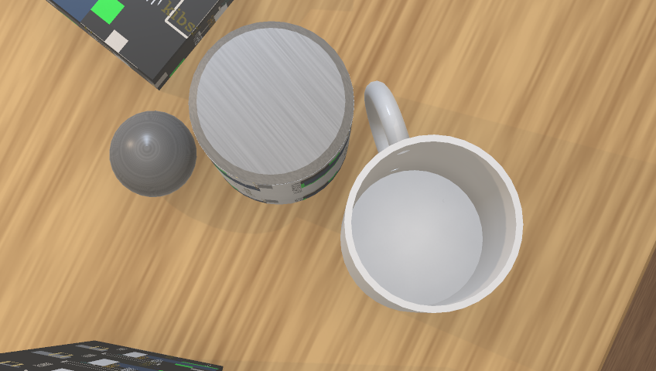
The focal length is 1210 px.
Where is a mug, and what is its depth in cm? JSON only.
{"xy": [428, 217], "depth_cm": 63.7}
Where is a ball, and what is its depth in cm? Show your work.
Location: (152, 154)
Opposite edges: (122, 123), (183, 184)
Apparent size = √((183 − 122)² + (184 − 123)²) = 86 px
Actual size ≈ 4.4 cm
Depth = focal length × actual size / apparent size = 1210 × 4.4 / 86 = 61.9 cm
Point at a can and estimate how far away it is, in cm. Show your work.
Location: (273, 110)
Opposite edges: (209, 158), (343, 62)
Apparent size = √((343 − 209)² + (158 − 62)²) = 165 px
Actual size ≈ 7.3 cm
Depth = focal length × actual size / apparent size = 1210 × 7.3 / 165 = 53.5 cm
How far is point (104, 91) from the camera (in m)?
0.647
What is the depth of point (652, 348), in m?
1.259
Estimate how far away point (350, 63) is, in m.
0.649
